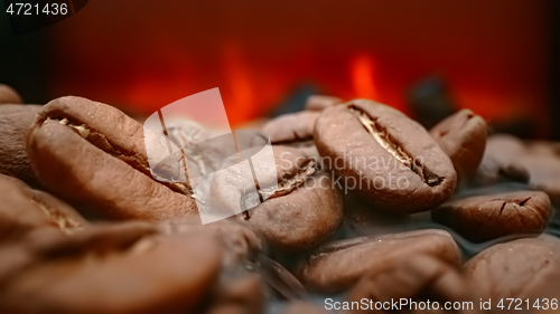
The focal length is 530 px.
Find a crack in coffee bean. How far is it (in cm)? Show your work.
Pixel: (119, 154)
Edge pixels: (49, 117), (190, 196)
Apparent span = sqrt((190 - 49)**2 + (196 - 117)**2) = 162 px
Real span ~ 1.0 cm
Distance = focal length * real span / apparent span = 530 * 1.0 / 162 = 3.3 cm
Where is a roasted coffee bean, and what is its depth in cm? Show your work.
Pixel: (102, 162)
Edge pixels: (37, 120), (192, 213)
Apparent span = sqrt((192 - 37)**2 + (213 - 120)**2) = 181 px
Real span ~ 1.1 cm
Distance = focal length * real span / apparent span = 530 * 1.1 / 181 = 3.2 cm
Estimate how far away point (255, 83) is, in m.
0.051
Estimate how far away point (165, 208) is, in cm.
3.3
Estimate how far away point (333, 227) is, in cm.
3.5
